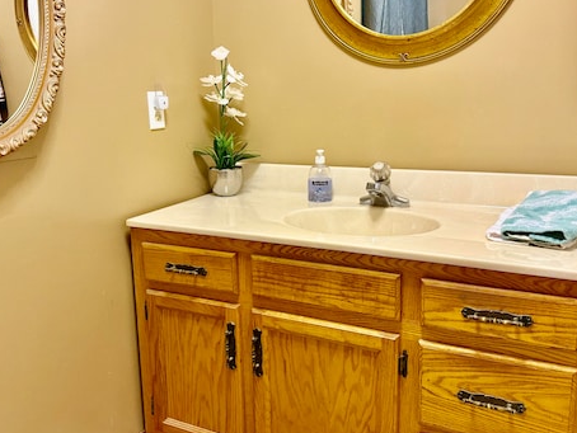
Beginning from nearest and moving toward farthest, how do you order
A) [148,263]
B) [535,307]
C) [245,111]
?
[535,307]
[148,263]
[245,111]

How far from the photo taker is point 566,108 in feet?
5.38

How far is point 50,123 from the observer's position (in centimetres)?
145

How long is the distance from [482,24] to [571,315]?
0.90 metres

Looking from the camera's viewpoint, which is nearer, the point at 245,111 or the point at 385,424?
the point at 385,424

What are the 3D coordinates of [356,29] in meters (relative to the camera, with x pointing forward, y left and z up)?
(1.83, -0.22, 0.61)

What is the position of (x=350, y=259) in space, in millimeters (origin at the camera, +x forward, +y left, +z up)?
(1407, -152, -107)

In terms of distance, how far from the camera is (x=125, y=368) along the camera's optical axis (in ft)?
5.81

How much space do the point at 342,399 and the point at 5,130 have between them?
42.8 inches

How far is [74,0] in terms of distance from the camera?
4.92 feet

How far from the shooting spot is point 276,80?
201 centimetres

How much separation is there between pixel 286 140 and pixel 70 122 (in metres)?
0.80

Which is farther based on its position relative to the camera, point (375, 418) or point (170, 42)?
point (170, 42)

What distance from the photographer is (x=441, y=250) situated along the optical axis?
1.30m

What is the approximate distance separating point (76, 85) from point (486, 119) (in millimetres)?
1208

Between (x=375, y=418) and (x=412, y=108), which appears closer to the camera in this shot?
(x=375, y=418)

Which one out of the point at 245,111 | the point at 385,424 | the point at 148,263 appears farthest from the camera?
the point at 245,111

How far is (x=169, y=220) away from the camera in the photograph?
1665 millimetres

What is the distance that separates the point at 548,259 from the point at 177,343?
1.06m

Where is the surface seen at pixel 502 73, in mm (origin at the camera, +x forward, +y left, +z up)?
(1688, -627, 423)

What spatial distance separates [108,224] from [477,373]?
1088 millimetres

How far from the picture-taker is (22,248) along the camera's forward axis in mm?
1397

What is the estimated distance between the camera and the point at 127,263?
1.75m
